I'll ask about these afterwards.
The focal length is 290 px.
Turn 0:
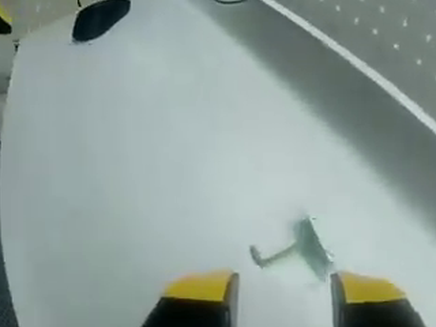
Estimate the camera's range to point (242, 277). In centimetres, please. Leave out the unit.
16.5
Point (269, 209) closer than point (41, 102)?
yes
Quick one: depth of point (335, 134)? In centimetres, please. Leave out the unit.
21.7
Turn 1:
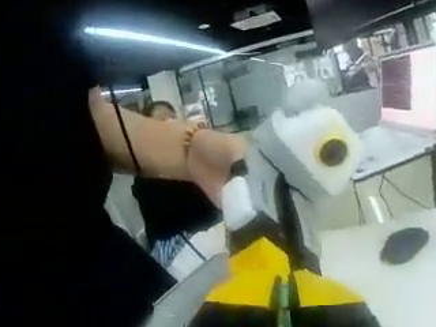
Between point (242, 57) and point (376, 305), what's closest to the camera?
point (376, 305)
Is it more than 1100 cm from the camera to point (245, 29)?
no
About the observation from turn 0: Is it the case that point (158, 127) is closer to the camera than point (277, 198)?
no
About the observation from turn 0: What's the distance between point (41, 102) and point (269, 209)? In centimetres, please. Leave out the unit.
27.5
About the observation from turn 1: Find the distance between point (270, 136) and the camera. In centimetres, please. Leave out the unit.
22.5
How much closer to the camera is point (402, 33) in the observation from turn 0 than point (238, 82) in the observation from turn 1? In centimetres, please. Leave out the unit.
481.7
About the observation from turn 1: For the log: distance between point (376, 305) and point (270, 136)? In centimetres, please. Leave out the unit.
30.8
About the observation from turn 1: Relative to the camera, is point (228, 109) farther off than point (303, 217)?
yes
